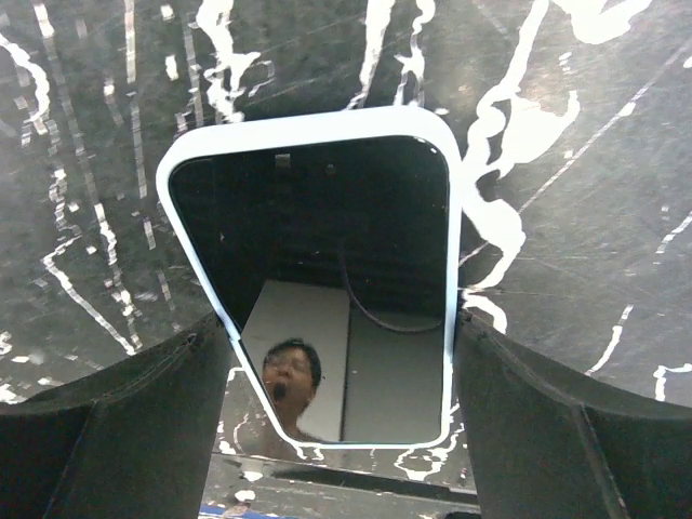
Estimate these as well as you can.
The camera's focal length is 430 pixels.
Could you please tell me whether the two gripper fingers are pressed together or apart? The two gripper fingers are apart.
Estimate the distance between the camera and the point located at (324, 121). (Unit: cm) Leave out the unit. 9.8
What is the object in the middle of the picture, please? A phone-like object with a pale rim
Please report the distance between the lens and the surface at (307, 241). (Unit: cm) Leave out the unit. 11.9
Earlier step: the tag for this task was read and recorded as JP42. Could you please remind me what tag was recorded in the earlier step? JP42
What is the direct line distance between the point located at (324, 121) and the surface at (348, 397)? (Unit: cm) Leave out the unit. 10.7
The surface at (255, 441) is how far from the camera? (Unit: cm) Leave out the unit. 22.3
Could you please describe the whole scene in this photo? A flat object with a pale rim and a glossy black face is on or just above a black surface with white, marble-like streaks. Two dark gripper fingers reach in from the lower left and lower right. The glossy face reflects a person with an open mouth.
